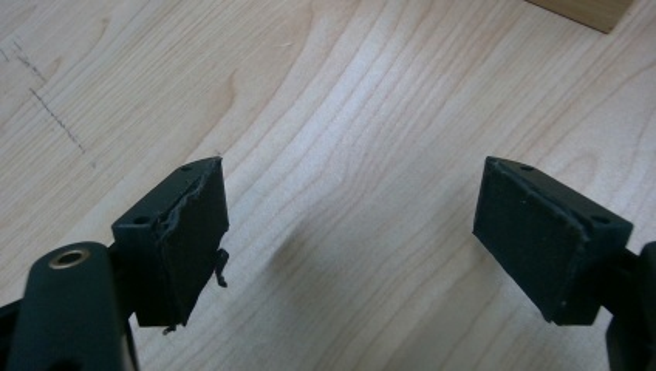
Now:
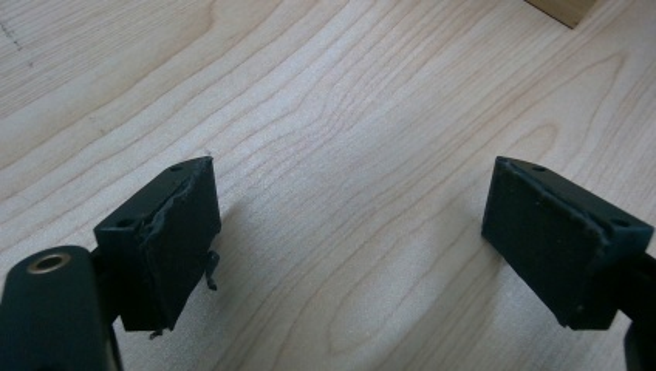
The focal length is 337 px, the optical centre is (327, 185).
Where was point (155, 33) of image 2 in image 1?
[187, 116]
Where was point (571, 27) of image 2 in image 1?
[606, 32]
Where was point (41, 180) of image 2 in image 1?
hidden
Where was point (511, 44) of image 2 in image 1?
[536, 65]
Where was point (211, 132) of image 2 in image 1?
[247, 210]
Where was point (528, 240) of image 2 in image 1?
on the gripper
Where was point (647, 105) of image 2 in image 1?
out of view
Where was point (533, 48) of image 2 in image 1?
[561, 66]
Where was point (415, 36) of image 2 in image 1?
[430, 75]
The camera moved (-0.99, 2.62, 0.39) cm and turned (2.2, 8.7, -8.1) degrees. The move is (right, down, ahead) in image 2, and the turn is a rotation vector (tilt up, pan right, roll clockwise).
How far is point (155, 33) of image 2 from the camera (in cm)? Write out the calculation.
Match in image 1: (187, 116)
Lens distortion: small
Corrected for the turn = (187, 116) rotated by (-2.2, -8.7, 8.1) degrees = (136, 101)
Parallax in y = 101 - 33 = 68 px
Pixels from centre = 101 - 185 = -84 px
Depth = (focal length * move down - pixels from centre * move ahead) / parallax = (337 * 2.62 - (-84) * 0.39) / 68 = (882.94 - (-32.76)) / 68 = 915.7 / 68 = 13.5 cm
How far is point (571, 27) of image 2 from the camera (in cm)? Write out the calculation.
Match in image 1: (606, 32)
Lens distortion: small
Corrected for the turn = (606, 32) rotated by (-2.2, -8.7, 8.1) degrees = (541, 95)
Parallax in y = 95 - 27 = 68 px
Pixels from centre = 95 - 185 = -90 px
Depth = (focal length * move down - pixels from centre * move ahead) / parallax = (337 * 2.62 - (-90) * 0.39) / 68 = (882.94 - (-35.1)) / 68 = 918.04 / 68 = 13.5 cm
